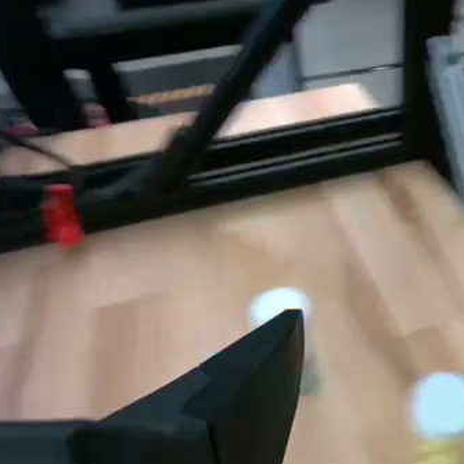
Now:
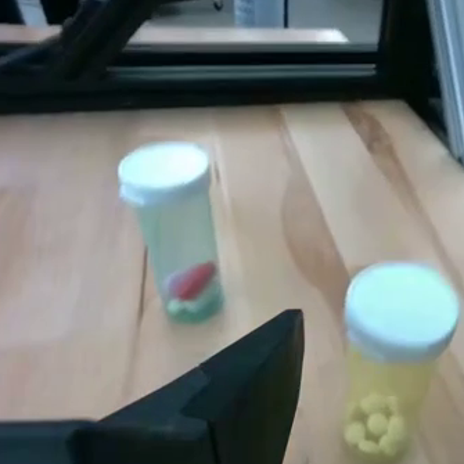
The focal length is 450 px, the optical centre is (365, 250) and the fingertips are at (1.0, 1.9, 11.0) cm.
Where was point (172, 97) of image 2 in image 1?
[239, 190]
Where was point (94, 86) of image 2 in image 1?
[184, 194]
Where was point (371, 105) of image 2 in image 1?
[399, 171]
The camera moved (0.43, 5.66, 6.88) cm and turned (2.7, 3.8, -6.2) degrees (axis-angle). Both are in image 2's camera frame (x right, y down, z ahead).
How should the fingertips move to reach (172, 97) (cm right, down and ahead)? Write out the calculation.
In image 1: (239, 190)
Lens distortion: small
Corrected for the turn = (239, 190) rotated by (-2.7, -3.8, 6.2) degrees = (213, 195)
Parallax in y = 195 - 97 = 98 px
Pixels from centre = 195 - 250 = -55 px
Depth = (focal length * move down - pixels from centre * move ahead) / parallax = (450 * 5.66 - (-55) * 6.88) / 98 = (2547 - (-378.4)) / 98 = 2925.4 / 98 = 29.9 cm
Right of the camera ≈ -12.9 cm
Down from the camera ≈ -10.3 cm
Offset = (right, down, depth) - fingertips = (-12.9, -10.3, 29.9) - (1.0, 1.9, 11.0) = (-13.9, -12.2, 18.9) cm
Between the fingers? no
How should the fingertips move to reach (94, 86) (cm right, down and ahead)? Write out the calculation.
In image 1: (184, 194)
Lens distortion: small
Corrected for the turn = (184, 194) rotated by (-2.7, -3.8, 6.2) degrees = (156, 193)
Parallax in y = 193 - 86 = 107 px
Pixels from centre = 193 - 250 = -57 px
Depth = (focal length * move down - pixels from centre * move ahead) / parallax = (450 * 5.66 - (-57) * 6.88) / 107 = (2547 - (-392.16)) / 107 = 2939.16 / 107 = 27.5 cm
Right of the camera ≈ -16.7 cm
Down from the camera ≈ -10.2 cm
Offset = (right, down, depth) - fingertips = (-16.7, -10.2, 27.5) - (1.0, 1.9, 11.0) = (-17.7, -12.1, 16.5) cm
Between the fingers? no
